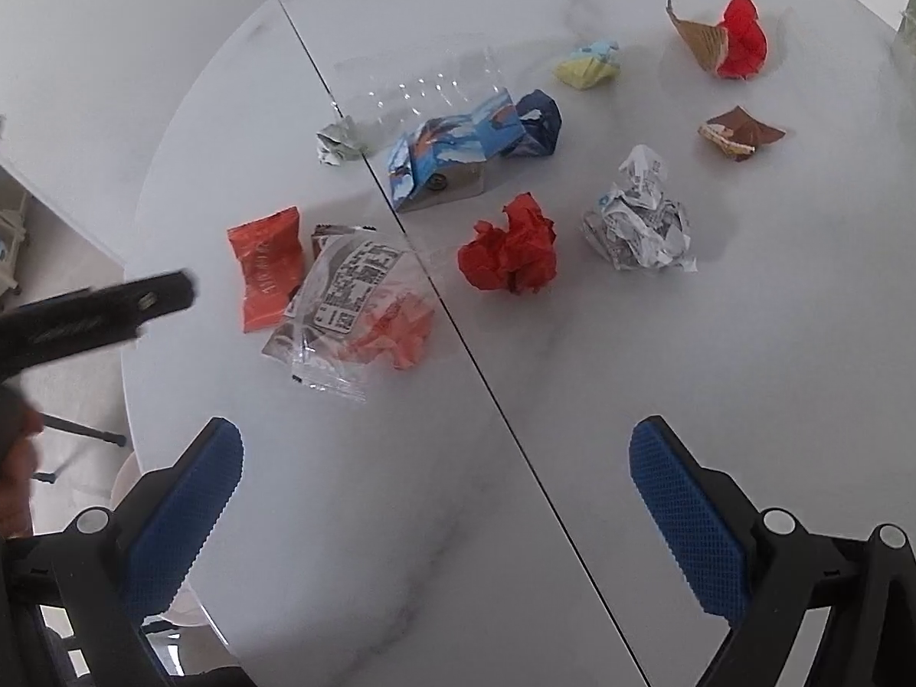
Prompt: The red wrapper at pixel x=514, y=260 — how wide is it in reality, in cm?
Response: Looks like 5.2 centimetres.

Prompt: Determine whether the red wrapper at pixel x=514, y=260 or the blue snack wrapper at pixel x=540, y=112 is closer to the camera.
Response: The closer one is the red wrapper.

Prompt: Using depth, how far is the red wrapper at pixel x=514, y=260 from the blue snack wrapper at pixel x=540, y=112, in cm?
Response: ~11.2 centimetres

